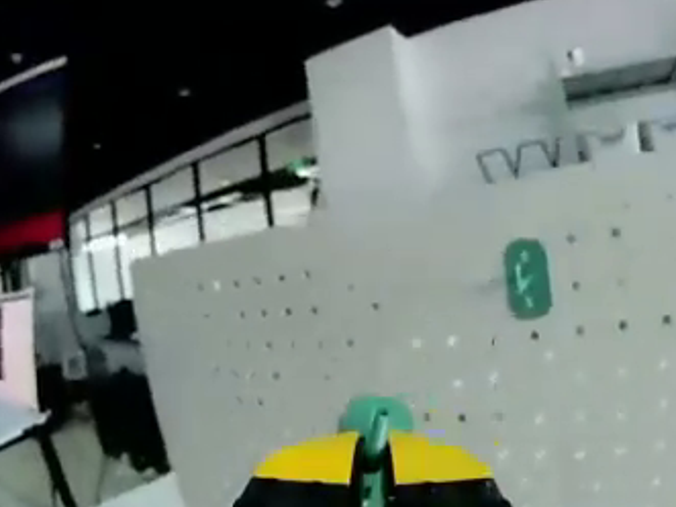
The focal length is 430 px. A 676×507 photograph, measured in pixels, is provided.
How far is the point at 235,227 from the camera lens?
182.42 inches

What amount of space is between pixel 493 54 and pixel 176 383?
2803 mm

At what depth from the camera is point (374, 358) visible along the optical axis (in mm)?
287

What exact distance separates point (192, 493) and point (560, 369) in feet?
1.45

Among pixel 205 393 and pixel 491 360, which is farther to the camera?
pixel 205 393

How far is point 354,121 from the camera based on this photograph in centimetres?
291.1

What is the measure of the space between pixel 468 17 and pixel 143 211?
4.64m

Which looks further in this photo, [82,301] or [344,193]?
[82,301]

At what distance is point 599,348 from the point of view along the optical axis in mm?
205

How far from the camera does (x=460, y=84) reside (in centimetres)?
266.7

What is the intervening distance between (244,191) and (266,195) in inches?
13.07

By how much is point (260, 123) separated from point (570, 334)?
434.3 cm

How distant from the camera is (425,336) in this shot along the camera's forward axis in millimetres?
265

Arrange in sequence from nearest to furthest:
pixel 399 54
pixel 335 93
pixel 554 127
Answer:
pixel 554 127 < pixel 399 54 < pixel 335 93

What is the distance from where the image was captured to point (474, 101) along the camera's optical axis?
261.9 cm

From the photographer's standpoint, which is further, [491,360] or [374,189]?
[374,189]

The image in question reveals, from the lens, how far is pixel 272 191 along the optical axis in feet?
14.28

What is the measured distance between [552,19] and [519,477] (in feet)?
9.42

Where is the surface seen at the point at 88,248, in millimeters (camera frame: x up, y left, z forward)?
(32, 3568, 5458)

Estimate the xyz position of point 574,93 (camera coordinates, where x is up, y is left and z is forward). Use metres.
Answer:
(0.870, -1.283, 1.986)

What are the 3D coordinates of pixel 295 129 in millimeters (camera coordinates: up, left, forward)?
(1217, 435, 4152)

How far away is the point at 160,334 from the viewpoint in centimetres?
43.7

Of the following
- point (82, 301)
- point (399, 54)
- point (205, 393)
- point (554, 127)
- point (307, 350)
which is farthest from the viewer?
point (82, 301)
